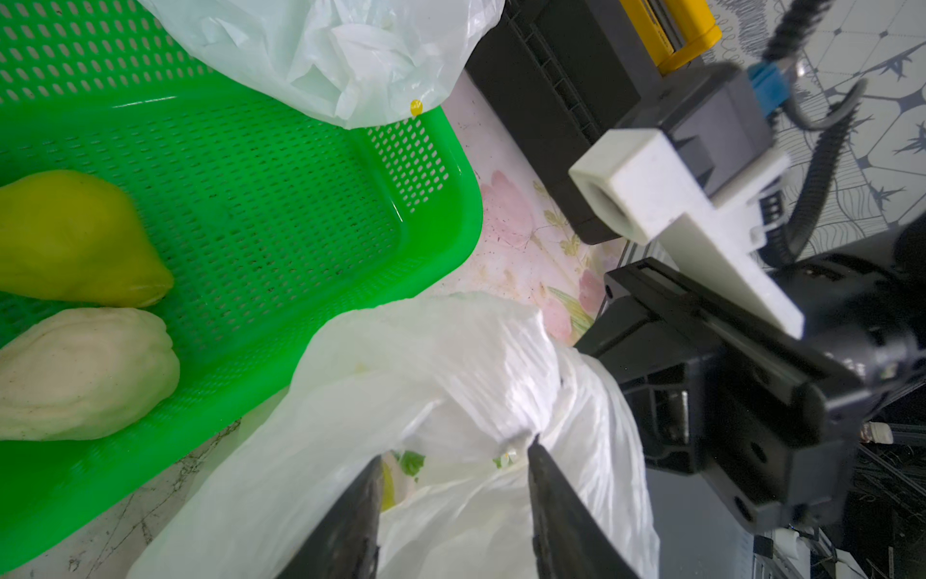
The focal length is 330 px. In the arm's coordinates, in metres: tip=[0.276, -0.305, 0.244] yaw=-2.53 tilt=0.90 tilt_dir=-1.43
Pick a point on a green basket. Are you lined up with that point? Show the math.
Green basket: at (304, 220)
Spot straight below the gripper: (328, 415)
Offset right in the image ≈ -0.041 m
Offset up in the image ≈ 0.162 m
Image right, in the arm's axes = (cos(yaw), sin(yaw)) = (cos(-2.53), sin(-2.53)) = (-0.819, -0.574)
Image up, in the arm's axes = (-sin(yaw), cos(yaw)) = (0.574, -0.819)
Move = offset right × image right + offset up × image up = -0.041 × (-0.819, -0.574) + 0.162 × (0.574, -0.819) = (0.127, -0.109) m
Target = tip + move = (0.276, -0.305) + (0.127, -0.109) = (0.403, -0.414) m
Distance to move = √(0.127² + (-0.109)²) = 0.167 m
Lined up (within 0.02 m)? 0.167 ≥ 0.02, so no
